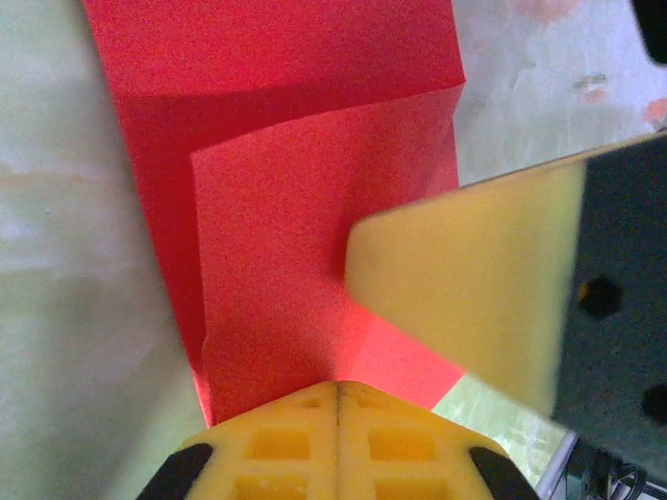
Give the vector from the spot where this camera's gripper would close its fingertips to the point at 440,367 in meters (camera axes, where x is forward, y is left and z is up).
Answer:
(0.034, -0.033, -0.007)

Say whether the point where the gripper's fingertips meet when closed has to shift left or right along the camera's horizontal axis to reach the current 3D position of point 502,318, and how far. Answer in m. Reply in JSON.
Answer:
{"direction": "right", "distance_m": 0.023}

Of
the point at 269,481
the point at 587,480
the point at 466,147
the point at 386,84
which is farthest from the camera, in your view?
the point at 587,480

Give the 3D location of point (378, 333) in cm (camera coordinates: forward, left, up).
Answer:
(10.1, -1.1, -2.1)

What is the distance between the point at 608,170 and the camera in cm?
5.4

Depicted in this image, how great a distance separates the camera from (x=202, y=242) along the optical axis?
6.9 cm

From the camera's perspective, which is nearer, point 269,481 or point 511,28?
point 269,481

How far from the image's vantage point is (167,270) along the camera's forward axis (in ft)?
0.217

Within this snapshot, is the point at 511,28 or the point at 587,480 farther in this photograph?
the point at 587,480

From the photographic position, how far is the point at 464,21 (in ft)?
0.414

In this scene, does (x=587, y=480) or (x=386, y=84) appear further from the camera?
(x=587, y=480)

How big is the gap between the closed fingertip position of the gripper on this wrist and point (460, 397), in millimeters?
73

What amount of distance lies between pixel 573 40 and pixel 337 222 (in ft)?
0.636

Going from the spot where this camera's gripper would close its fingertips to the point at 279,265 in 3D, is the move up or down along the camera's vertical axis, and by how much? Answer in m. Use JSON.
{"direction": "up", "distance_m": 0.027}

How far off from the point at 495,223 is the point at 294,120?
41 mm

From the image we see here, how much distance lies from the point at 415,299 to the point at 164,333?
0.042 meters

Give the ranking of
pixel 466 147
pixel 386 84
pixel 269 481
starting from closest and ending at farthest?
pixel 269 481
pixel 386 84
pixel 466 147

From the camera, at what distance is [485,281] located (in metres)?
0.060

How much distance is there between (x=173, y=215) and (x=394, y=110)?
0.176 feet

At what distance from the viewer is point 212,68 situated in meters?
0.067

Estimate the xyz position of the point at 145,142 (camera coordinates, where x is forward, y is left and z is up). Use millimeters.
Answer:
(62, 29, 16)

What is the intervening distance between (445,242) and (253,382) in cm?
4.4

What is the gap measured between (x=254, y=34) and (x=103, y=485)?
7.8 centimetres

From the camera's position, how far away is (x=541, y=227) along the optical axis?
55 mm

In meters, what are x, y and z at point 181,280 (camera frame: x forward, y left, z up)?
(0.068, 0.025, -0.005)

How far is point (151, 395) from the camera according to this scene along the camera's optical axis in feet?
0.220

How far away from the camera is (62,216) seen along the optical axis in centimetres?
5.6
